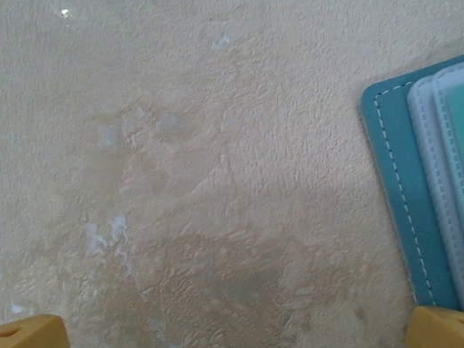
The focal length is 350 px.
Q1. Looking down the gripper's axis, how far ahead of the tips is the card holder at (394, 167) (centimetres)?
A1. 1.6 centimetres

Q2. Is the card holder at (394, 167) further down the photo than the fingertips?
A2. no

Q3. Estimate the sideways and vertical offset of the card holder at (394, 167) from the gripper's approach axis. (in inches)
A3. 1.7 inches to the right and 1.6 inches up

